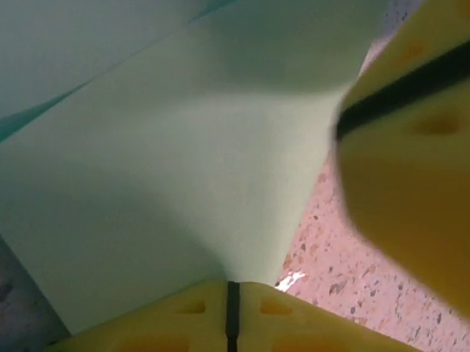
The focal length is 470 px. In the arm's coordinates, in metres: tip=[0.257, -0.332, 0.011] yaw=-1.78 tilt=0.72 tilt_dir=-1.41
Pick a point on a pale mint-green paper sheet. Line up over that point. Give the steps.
Pale mint-green paper sheet: pixel (166, 179)
Going straight down, the gripper lands at: (227, 301)
Gap right in the picture ≈ -0.013 m
Gap up in the picture ≈ 0.029 m
Picture right, in the arm's axes = (cos(yaw), sin(yaw)) = (cos(-1.78), sin(-1.78)) = (-0.208, -0.978)
Picture up, in the arm's axes = (-sin(yaw), cos(yaw)) = (0.978, -0.208)
Move = gap right × picture right + gap up × picture up = -0.013 × (-0.208, -0.978) + 0.029 × (0.978, -0.208) = (0.031, 0.007) m
New position = tip + move = (0.257, -0.332) + (0.031, 0.007) = (0.288, -0.325) m
Length of the move = √(0.031² + 0.007²) = 0.032 m
Already lined up (within 0.02 m)? 0.032 ≥ 0.02, so no
